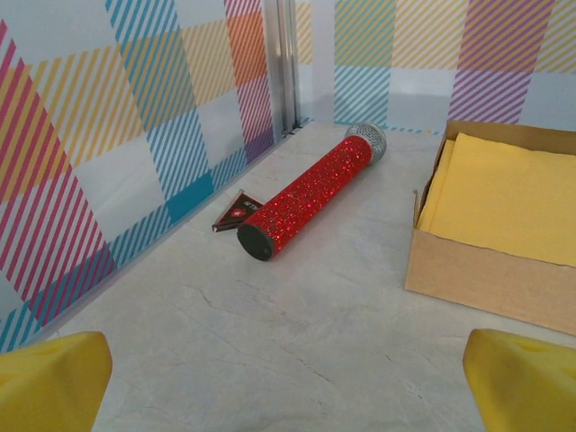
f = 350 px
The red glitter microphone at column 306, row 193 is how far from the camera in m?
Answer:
0.324m.
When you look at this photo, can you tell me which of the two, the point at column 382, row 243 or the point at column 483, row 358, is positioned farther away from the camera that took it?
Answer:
The point at column 382, row 243.
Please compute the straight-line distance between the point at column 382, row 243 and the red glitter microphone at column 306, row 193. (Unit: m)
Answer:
0.080m.
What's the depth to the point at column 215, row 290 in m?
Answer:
0.279m.
